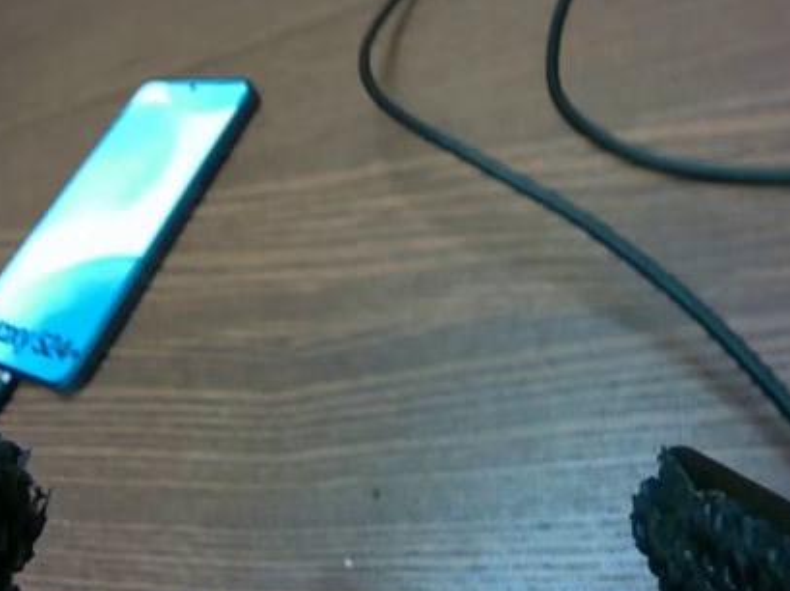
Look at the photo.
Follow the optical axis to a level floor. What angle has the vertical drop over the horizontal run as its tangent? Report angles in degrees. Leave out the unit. 55
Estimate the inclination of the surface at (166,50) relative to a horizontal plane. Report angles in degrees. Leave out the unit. 0
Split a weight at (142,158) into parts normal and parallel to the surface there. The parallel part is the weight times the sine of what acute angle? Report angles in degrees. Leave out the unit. 2
